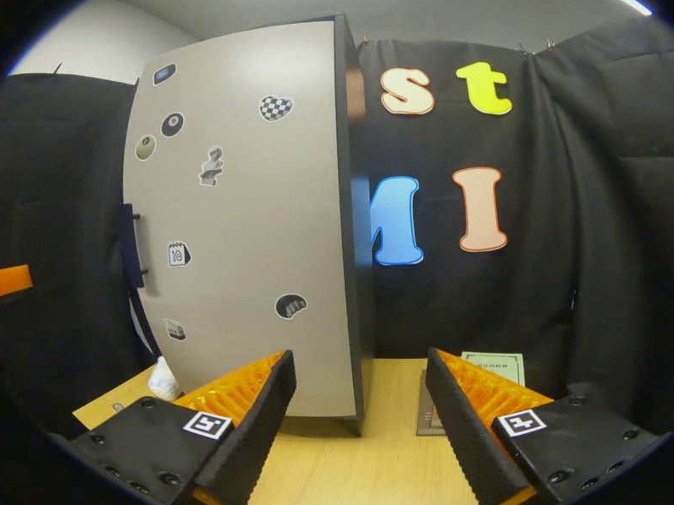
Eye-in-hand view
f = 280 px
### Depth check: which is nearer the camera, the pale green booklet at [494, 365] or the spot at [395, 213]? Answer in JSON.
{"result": "pale green booklet at [494, 365]"}

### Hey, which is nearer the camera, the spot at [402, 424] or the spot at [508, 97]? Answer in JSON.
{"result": "spot at [402, 424]"}

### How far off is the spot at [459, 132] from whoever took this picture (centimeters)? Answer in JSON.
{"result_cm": 76.7}

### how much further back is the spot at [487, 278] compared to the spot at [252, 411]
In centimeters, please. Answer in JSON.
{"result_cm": 70.8}

